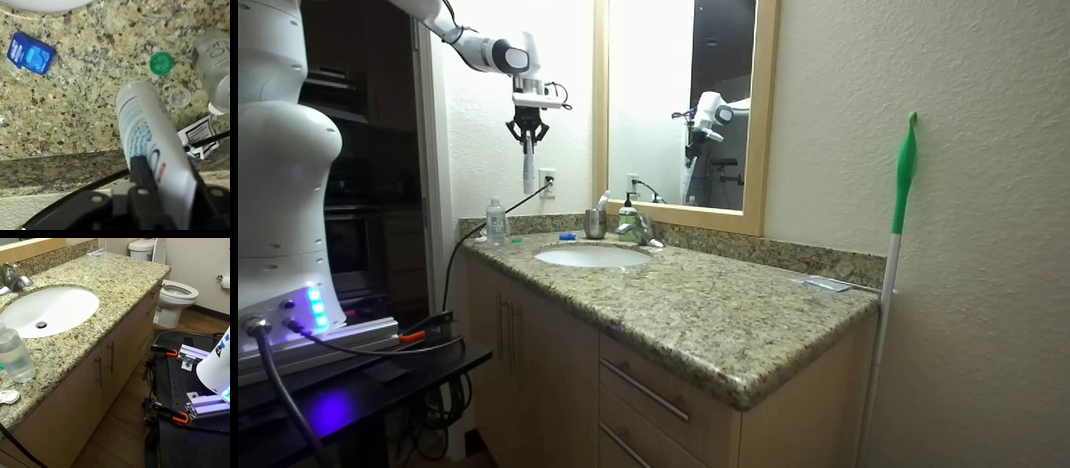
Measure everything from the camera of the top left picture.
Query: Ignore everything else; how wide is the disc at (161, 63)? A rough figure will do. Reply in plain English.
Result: A grasp on the disc at (161, 63) requires a jaw opening of about 3 cm.
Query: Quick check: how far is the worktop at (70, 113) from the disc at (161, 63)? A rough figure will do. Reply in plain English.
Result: In the real scene, the worktop at (70, 113) and the disc at (161, 63) are separated by 16 cm, point to point.
